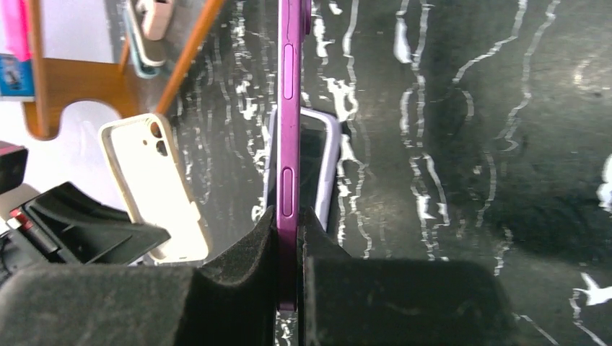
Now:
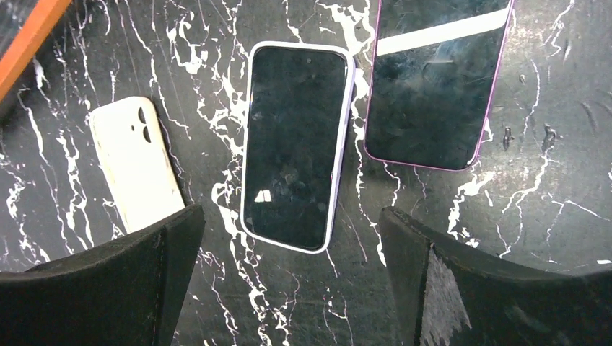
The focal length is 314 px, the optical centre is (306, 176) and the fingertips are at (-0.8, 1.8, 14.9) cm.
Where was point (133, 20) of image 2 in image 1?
[221, 77]
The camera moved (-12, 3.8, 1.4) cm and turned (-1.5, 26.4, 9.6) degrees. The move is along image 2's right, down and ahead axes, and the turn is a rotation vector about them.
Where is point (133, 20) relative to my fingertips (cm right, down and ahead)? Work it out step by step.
In image 1: (221, 77)
Lens distortion: small
Without the rotation = (221, 77) rotated by (1.5, -26.4, -9.6) degrees = (2, 71)
Disparity in x = 2 − 133 = -131 px
Pixels from centre = 2 − 306 = -304 px
Depth = (focal length × move right − pixels from centre × move ahead) / disparity = (314 × (-12) − (-304) × 1.4) / (-131) = (-3768 − (-425.6)) / (-131) = -3342.4 / (-131) = 25.5 cm
Right of the camera ≈ -14.2 cm
Down from the camera ≈ -12.8 cm
From the fingertips = (right, down, depth) − fingertips = (-14.2, -12.8, 25.5) − (-0.8, 1.8, 14.9) = (-13.4, -14.6, 10.6) cm
Between the fingers? no
